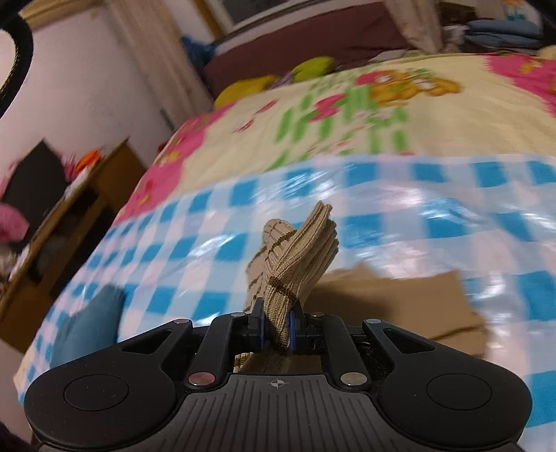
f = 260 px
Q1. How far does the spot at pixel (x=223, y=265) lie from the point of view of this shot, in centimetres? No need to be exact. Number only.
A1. 41

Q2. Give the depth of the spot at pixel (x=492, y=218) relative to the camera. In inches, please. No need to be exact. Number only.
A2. 9

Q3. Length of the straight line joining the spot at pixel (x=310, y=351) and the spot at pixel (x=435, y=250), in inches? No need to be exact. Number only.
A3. 9

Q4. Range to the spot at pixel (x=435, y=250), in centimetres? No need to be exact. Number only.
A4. 26

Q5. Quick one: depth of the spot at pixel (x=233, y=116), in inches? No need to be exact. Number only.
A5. 36

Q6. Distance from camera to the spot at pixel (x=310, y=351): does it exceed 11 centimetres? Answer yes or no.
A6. no

